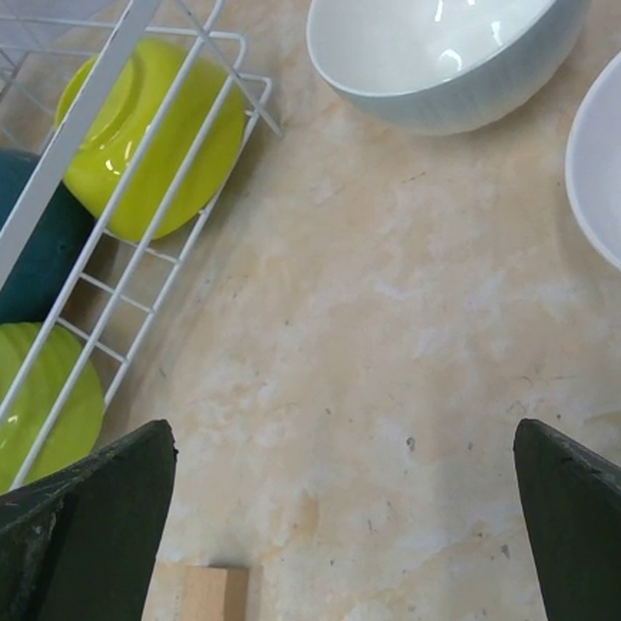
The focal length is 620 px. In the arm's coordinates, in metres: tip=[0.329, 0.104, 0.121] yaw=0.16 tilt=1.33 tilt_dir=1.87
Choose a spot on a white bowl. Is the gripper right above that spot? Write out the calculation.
White bowl: pixel (412, 50)
Where the gripper would land: (488, 503)
Offset right in the picture ~ -0.008 m
Offset up in the picture ~ 0.212 m
Picture right, in the arm's axes = (cos(yaw), sin(yaw)) = (cos(0.16), sin(0.16)) = (0.987, 0.159)
Picture up, in the arm's axes = (-sin(yaw), cos(yaw)) = (-0.159, 0.987)
Move = offset right * picture right + offset up * picture up = -0.008 * (0.987, 0.159) + 0.212 * (-0.159, 0.987) = (-0.042, 0.208) m
New position = tip + move = (0.329, 0.104) + (-0.042, 0.208) = (0.287, 0.312) m
Length of the move = sqrt((-0.042)**2 + 0.208**2) = 0.212 m
Lined up (within 0.02 m)? 0.212 >= 0.02, so no
